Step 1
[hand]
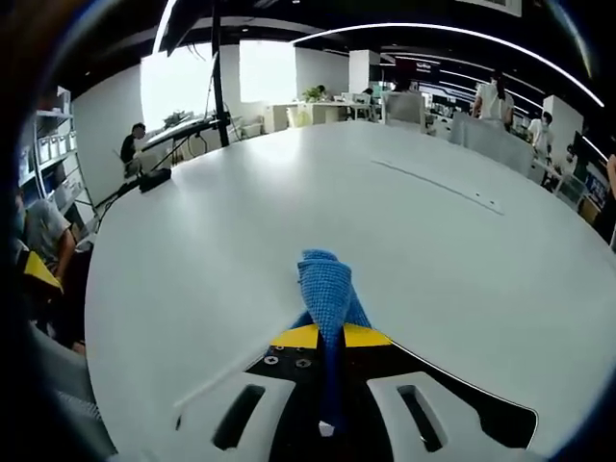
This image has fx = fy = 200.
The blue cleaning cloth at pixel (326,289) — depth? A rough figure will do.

10 cm.

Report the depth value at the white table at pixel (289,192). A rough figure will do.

29 cm.

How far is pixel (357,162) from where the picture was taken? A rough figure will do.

40 cm.

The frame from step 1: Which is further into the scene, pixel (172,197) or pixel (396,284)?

Pixel (172,197).

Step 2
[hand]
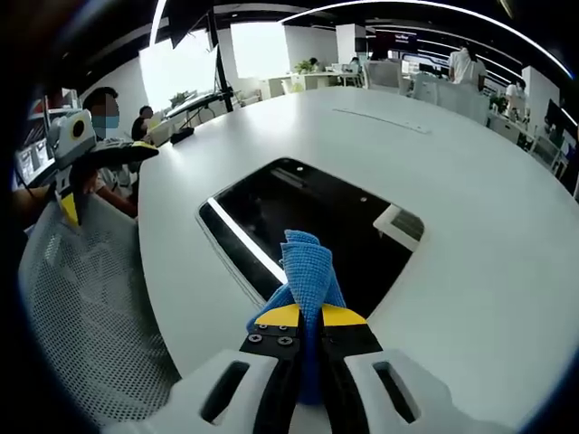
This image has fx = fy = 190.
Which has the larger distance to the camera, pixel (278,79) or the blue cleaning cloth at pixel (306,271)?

Pixel (278,79).

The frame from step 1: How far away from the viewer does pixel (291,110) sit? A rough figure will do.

374 cm.

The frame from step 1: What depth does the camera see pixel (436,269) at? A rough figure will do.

17 cm.

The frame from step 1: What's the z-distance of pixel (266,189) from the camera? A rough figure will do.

30 cm.

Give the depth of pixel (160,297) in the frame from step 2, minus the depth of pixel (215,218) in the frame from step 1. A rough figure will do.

-10 cm.

